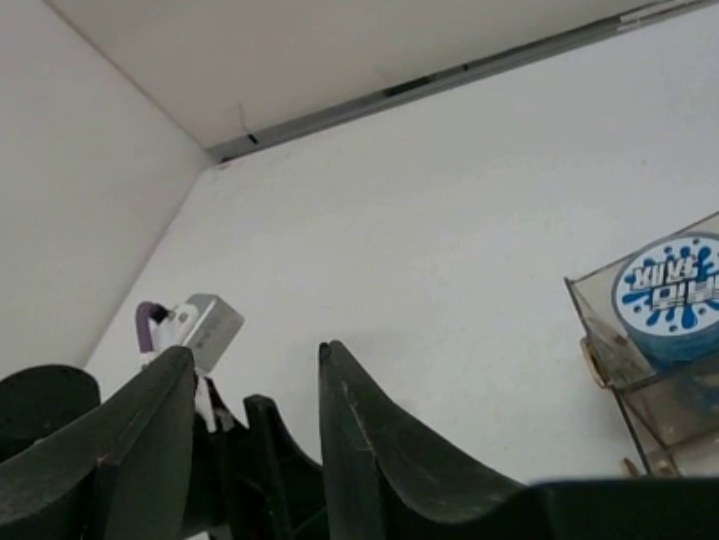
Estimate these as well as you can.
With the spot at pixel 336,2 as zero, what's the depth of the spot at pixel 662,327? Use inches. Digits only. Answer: -16.1
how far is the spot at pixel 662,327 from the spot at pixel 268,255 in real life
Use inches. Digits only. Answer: 18.9
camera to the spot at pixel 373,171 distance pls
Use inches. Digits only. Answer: 29.0
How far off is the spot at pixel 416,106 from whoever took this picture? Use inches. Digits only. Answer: 30.2
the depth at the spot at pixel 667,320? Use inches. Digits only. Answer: 13.7
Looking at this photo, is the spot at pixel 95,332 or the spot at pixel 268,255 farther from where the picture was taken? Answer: spot at pixel 95,332
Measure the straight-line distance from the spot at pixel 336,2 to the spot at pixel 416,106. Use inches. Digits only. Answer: 5.5
